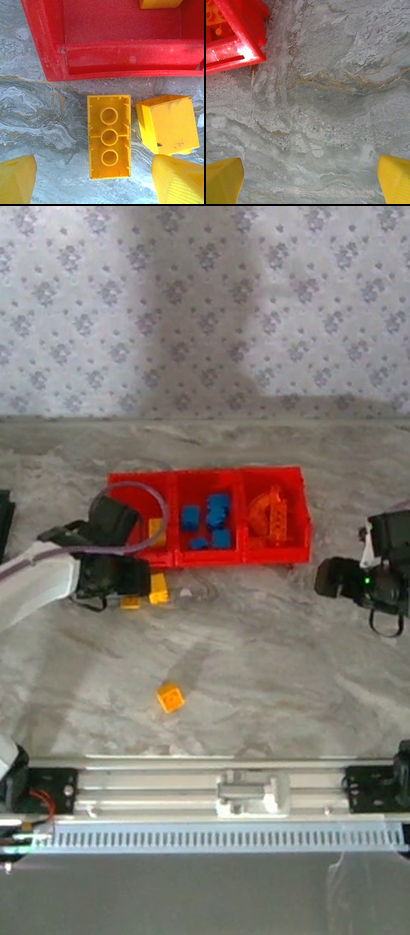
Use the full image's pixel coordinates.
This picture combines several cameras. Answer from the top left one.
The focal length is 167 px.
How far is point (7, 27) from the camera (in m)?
0.13
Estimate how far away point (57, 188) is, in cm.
14.8
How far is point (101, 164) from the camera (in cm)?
12.7
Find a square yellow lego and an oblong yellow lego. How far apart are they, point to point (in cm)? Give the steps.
Square yellow lego: at (167, 124), depth: about 11.6 cm
Oblong yellow lego: at (108, 136), depth: about 12.7 cm
Offset in the image plane: about 4.1 cm
Depth offset = 12.7 - 11.6 = 1.1 cm
Distance = sqrt(offset in the image plane^2 + depth offset^2) = sqrt(4.1^2 + 1.1^2) = 4.2 cm
